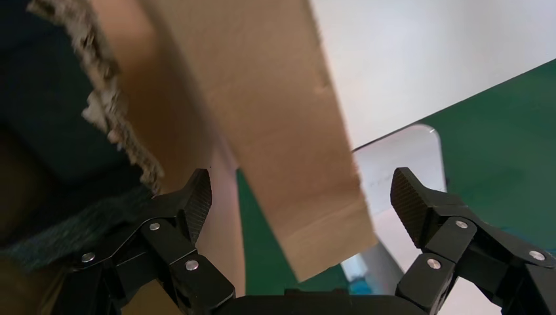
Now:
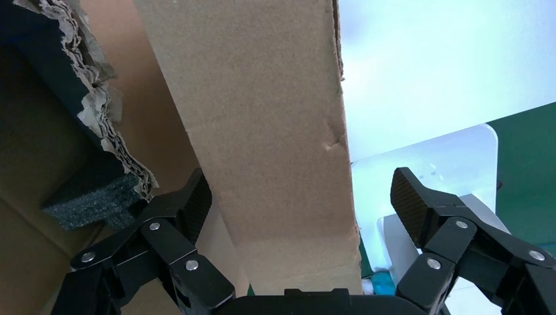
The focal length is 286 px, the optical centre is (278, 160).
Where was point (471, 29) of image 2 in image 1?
[404, 37]
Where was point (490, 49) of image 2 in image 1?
[421, 52]
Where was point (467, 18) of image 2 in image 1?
[399, 28]
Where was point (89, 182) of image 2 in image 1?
[56, 214]
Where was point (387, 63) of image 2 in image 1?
[342, 69]
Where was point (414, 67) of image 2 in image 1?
[364, 71]
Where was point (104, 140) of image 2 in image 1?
[111, 133]
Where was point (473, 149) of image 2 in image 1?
[419, 151]
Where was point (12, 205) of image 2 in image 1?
out of view
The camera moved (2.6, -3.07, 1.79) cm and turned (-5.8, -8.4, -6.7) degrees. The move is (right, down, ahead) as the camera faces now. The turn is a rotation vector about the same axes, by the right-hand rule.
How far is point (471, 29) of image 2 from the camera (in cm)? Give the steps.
In image 1: (404, 37)
Lens distortion: small
With the camera's turn undone = (404, 37) rotated by (5.8, 8.4, 6.7) degrees = (484, 9)
Shift in y = 9 - 29 = -20 px
Pixels from centre = 9 - 160 = -151 px
Depth = (focal length * move down - pixels from centre * move ahead) / shift = (286 * (-3.07) - (-151) * 1.79) / (-20) = (-878.02 - (-270.29)) / (-20) = -607.73 / (-20) = 30.4 cm
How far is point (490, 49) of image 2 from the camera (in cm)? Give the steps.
In image 1: (421, 52)
Lens distortion: small
With the camera's turn undone = (421, 52) rotated by (5.8, 8.4, 6.7) degrees = (502, 28)
Shift in y = 28 - 49 = -21 px
Pixels from centre = 28 - 160 = -132 px
Depth = (focal length * move down - pixels from centre * move ahead) / shift = (286 * (-3.07) - (-132) * 1.79) / (-21) = (-878.02 - (-236.28)) / (-21) = -641.74 / (-21) = 30.6 cm
